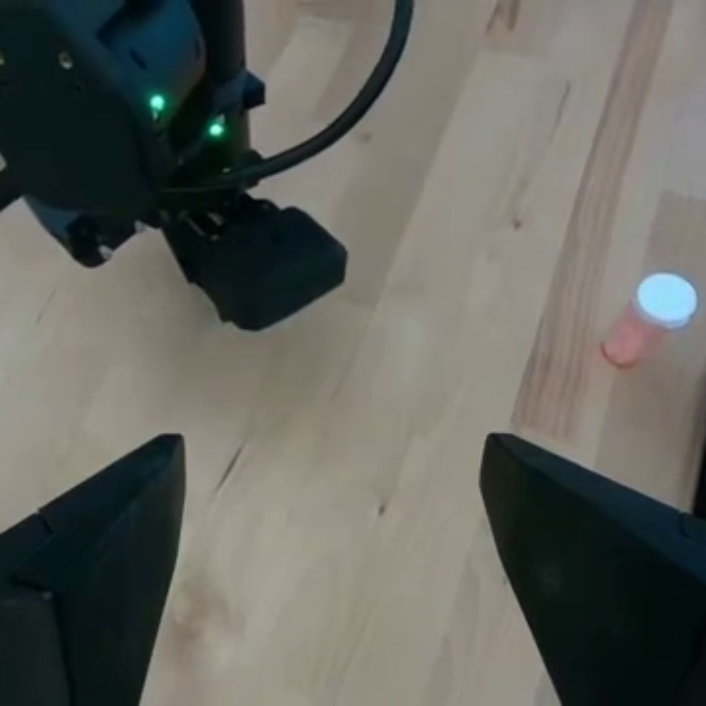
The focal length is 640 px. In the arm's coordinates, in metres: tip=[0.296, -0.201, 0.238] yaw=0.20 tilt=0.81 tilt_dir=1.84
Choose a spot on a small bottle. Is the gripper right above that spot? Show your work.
Small bottle: at (661, 310)
Spot straight below the gripper: (329, 604)
Gap right in the image ~ 0.165 m
Gap up in the image ~ 0.123 m
Image right, in the arm's axes = (cos(yaw), sin(yaw)) = (cos(0.20), sin(0.20)) = (0.980, 0.199)
Image up, in the arm's axes = (-sin(yaw), cos(yaw)) = (-0.199, 0.980)
Move = gap right * image right + gap up * image up = 0.165 * (0.980, 0.199) + 0.123 * (-0.199, 0.980) = (0.137, 0.153) m
Goal = tip + move = (0.296, -0.201) + (0.137, 0.153) = (0.433, -0.048) m
Distance to move = sqrt(0.137**2 + 0.153**2) = 0.205 m
Lined up (within 0.02 m)? 0.205 >= 0.02, so no
